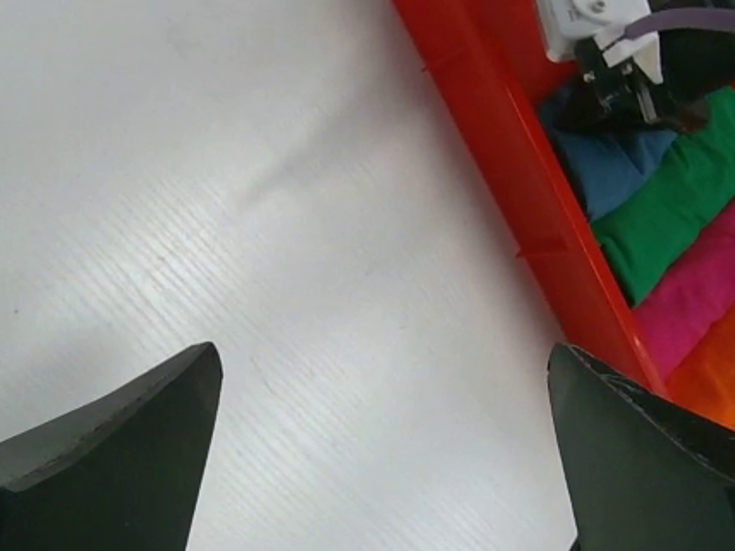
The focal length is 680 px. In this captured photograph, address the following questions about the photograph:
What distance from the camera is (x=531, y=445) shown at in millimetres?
475

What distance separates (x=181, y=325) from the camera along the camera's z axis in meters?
0.359

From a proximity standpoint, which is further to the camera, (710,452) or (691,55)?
(691,55)

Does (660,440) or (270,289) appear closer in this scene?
(660,440)

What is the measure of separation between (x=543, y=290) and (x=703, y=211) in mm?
144

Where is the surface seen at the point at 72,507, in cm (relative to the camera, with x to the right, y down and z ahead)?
(-3.7, 2.9, 8.3)

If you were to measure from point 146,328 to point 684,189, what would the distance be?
392 mm

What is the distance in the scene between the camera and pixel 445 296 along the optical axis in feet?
1.465

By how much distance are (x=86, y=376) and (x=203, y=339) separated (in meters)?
0.061

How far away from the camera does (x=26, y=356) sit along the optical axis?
1.053ft

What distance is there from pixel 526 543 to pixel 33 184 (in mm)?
388

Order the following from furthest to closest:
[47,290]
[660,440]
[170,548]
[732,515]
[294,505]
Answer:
[294,505] > [47,290] > [170,548] > [660,440] > [732,515]

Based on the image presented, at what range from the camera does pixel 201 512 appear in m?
0.356

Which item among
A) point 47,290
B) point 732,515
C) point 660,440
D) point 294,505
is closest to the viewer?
point 732,515

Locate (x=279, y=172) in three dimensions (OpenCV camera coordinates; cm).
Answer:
(-5.1, -6.0, 39.4)

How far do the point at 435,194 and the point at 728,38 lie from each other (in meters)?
0.194

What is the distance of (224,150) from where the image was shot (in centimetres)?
37.9

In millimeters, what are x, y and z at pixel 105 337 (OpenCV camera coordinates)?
(-132, 32, 340)

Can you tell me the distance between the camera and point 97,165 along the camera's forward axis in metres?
0.345

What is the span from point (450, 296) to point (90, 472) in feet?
1.224

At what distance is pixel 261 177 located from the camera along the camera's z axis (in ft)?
1.275

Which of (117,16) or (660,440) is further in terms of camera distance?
(117,16)

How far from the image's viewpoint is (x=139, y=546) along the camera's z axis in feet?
0.343
